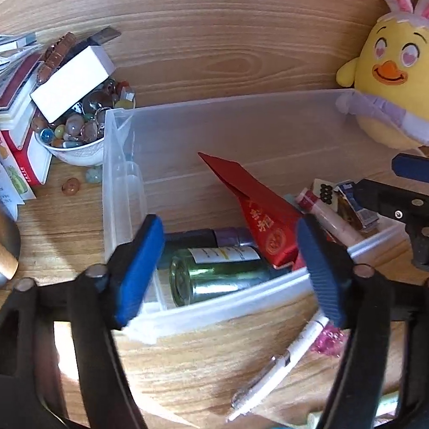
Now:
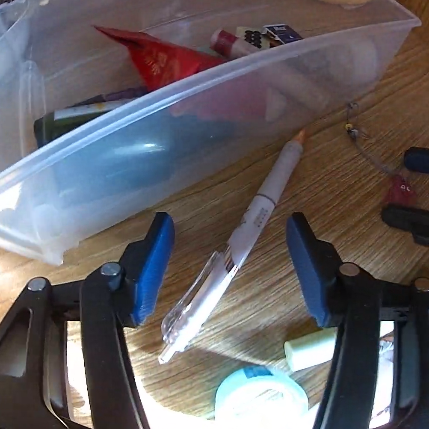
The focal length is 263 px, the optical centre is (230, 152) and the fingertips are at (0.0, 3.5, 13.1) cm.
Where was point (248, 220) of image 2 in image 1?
[304, 337]
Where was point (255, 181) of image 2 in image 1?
[312, 307]
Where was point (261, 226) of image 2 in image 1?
[312, 341]
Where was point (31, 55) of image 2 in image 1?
[133, 154]
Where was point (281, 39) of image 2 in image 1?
[348, 199]
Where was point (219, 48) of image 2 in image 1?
[302, 205]
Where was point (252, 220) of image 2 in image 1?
[307, 337]
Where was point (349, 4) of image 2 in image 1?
[403, 149]
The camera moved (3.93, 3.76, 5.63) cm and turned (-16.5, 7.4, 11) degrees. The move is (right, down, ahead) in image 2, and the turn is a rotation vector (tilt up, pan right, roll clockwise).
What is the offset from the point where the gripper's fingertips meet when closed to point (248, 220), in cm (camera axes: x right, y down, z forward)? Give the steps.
Same point in image 1: (304, 337)
Lens distortion: too large to triangulate
Depth ≈ 11.9 cm
Right of the camera = (x - centre x) · depth / focal length = (248 - 230) · 11.9 / 263 = 0.8 cm
Down from the camera = (y - centre y) · depth / focal length = (220 - 152) · 11.9 / 263 = 3.1 cm
Offset = (right, down, depth) - fingertips = (0.8, 3.1, 11.9) - (0.0, 3.5, 13.1) = (0.8, -0.4, -1.2) cm
Between the fingers? yes
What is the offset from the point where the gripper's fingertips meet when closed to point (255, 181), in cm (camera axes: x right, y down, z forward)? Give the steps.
Same point in image 1: (312, 307)
Lens distortion: too large to triangulate
Depth ≈ 14.1 cm
Right of the camera = (x - centre x) · depth / focal length = (255 - 230) · 14.1 / 263 = 1.3 cm
Down from the camera = (y - centre y) · depth / focal length = (181 - 152) · 14.1 / 263 = 1.6 cm
Offset = (right, down, depth) - fingertips = (1.3, 1.6, 14.1) - (0.0, 3.5, 13.1) = (1.3, -1.9, 1.0) cm
Between the fingers? no
